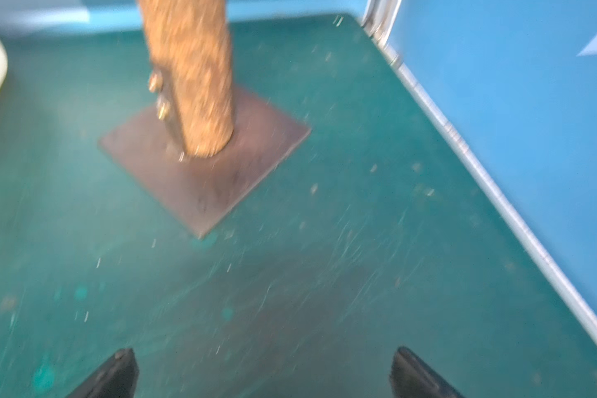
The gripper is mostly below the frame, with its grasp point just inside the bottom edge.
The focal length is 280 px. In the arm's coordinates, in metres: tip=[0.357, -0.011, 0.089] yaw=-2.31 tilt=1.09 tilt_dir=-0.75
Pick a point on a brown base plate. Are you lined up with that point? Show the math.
Brown base plate: at (205, 166)
Spot straight below the gripper: (255, 397)
Gap right in the image ≈ -0.048 m
Gap up in the image ≈ 0.166 m
Image right, in the arm's axes = (cos(yaw), sin(yaw)) = (cos(-2.31), sin(-2.31)) = (-0.674, -0.739)
Image up, in the arm's axes = (-sin(yaw), cos(yaw)) = (0.739, -0.674)
Move = gap right × image right + gap up × image up = -0.048 × (-0.674, -0.739) + 0.166 × (0.739, -0.674) = (0.155, -0.076) m
New position = tip + move = (0.357, -0.011) + (0.155, -0.076) = (0.512, -0.087) m
Length of the move = √(0.155² + (-0.076)²) = 0.173 m
Lined up (within 0.02 m)? 0.173 ≥ 0.02, so no
